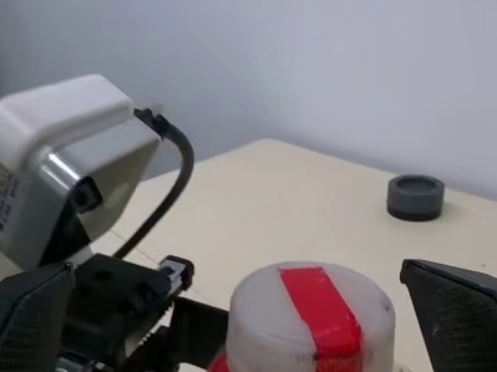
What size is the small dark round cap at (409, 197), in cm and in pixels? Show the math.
True size ≈ 6.0 cm
Opposite edges: (388, 197), (442, 197)
Size in pixels = 442 − 388 = 54 px
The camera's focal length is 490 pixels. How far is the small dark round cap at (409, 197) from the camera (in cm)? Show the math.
Distance from the camera = focal length × true size / size in pixels = 490 × 6.0 / 54 = 54.4 cm
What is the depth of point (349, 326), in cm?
11.2
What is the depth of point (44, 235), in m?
0.128
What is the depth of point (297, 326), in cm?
11.4
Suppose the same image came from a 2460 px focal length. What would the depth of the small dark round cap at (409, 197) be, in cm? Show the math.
Distance from the camera = focal length × true size / size in pixels = 2460 × 6.0 / 54 = 273.3 cm
